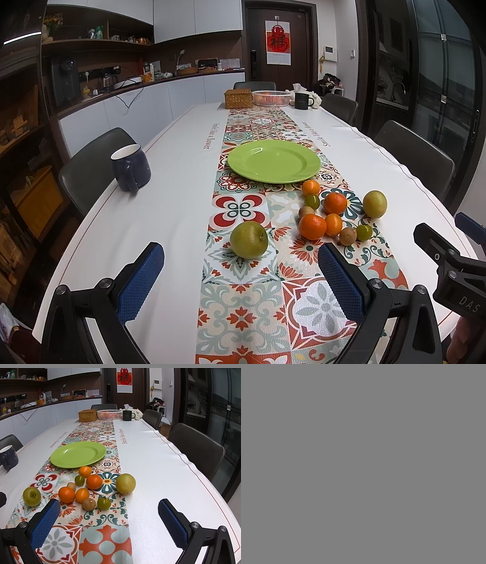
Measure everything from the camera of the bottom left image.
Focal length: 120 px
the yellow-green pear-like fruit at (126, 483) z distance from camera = 26 centimetres
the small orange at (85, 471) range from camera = 33 centimetres
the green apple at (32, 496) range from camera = 21 centimetres
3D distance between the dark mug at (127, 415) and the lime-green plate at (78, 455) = 74 centimetres
